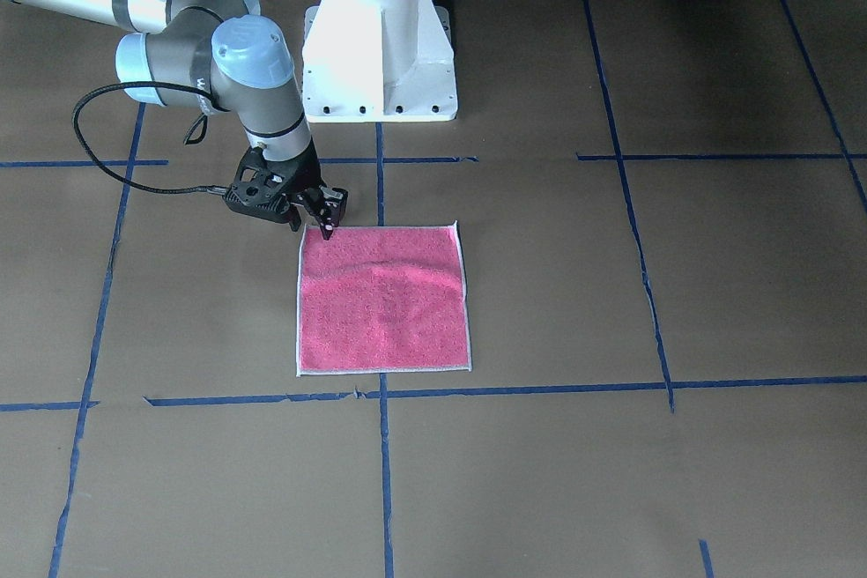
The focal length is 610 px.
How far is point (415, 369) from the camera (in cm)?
84.7
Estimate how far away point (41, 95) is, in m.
1.018
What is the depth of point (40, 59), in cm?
106.0
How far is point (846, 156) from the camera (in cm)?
104.8
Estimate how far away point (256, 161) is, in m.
0.744
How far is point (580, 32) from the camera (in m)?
1.134
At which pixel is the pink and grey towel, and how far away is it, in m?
(371, 299), 0.887 m
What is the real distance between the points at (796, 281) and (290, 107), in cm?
78.6
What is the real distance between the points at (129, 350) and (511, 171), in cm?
64.3
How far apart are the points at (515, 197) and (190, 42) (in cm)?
52.1
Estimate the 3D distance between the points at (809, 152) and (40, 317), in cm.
125.4
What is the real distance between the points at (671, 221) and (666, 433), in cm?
35.1
